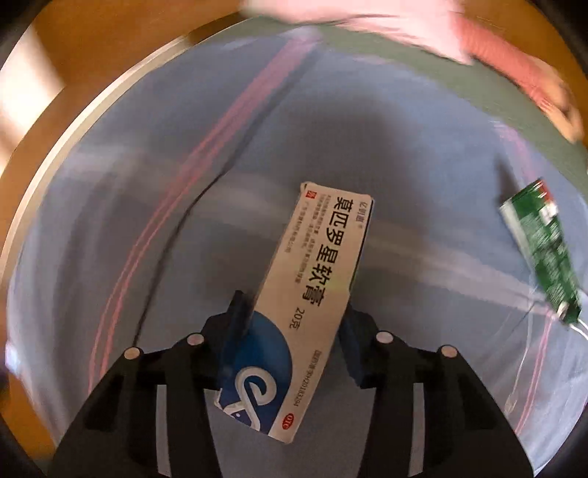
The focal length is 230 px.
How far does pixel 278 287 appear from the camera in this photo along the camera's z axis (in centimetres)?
12.4

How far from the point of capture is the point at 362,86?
0.756ft

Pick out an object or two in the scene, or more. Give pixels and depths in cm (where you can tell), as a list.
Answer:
- blue striped blanket [183,183]: 17.8 cm
- crumpled green wrapper [540,253]

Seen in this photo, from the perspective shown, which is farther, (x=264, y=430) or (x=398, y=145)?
(x=398, y=145)

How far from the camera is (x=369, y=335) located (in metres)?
0.086

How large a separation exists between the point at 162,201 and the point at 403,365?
0.201 metres

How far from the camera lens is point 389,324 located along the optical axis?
0.423 feet

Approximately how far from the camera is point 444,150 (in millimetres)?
184

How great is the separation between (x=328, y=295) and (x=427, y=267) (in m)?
0.081

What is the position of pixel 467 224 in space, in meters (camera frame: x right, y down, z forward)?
(0.152, -0.012, 0.151)

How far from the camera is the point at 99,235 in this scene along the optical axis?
164 millimetres

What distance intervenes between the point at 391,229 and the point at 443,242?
47mm

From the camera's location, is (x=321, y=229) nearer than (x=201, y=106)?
Yes

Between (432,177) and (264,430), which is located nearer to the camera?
(264,430)

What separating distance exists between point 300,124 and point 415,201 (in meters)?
0.130

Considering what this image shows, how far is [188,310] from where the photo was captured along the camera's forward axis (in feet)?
0.456

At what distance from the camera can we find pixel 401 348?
7.1cm

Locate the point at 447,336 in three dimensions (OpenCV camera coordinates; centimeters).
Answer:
(11.0, 6.9, 12.0)
